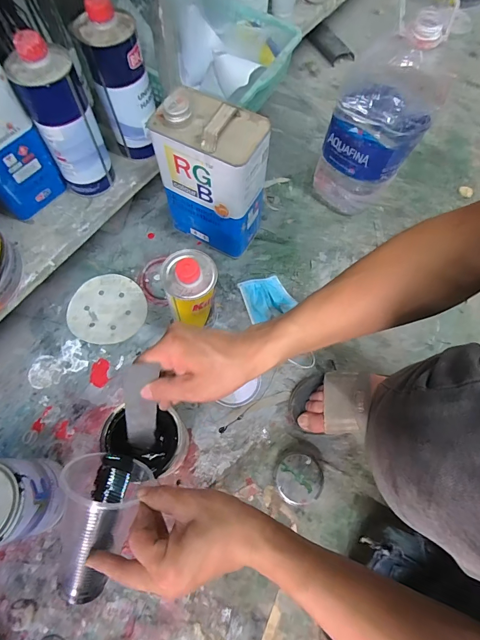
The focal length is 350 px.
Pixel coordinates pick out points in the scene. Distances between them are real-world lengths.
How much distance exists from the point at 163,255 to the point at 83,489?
1.442 feet

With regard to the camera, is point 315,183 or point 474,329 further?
point 315,183

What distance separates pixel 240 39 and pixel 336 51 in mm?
414

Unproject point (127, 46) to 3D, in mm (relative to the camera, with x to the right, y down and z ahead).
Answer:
(-155, -376, 492)

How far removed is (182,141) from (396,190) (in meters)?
0.52

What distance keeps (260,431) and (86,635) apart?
0.38 meters

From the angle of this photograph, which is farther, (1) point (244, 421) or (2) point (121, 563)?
(1) point (244, 421)

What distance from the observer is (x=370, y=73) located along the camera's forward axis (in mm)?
577

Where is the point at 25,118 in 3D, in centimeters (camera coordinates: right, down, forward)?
(-29.5, -27.6, 48.8)

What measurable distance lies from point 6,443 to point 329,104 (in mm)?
1011

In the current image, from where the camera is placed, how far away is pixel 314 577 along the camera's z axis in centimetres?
26.9

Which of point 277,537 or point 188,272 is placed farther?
point 188,272

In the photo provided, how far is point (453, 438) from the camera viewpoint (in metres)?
0.17

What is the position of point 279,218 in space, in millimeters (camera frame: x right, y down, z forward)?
(85, -219, 765)

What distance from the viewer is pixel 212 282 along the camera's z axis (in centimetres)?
52.8

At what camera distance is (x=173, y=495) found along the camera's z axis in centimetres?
32.0

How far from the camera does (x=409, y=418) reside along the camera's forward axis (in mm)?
193

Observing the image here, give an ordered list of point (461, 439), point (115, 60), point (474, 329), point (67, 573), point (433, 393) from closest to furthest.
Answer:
point (461, 439) → point (433, 393) → point (67, 573) → point (115, 60) → point (474, 329)

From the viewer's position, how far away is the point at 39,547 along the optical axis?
0.52 meters

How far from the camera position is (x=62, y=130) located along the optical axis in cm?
49.8

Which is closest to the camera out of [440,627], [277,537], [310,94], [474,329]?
[440,627]

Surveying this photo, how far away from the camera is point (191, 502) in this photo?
0.31 meters

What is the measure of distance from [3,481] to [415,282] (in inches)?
20.52
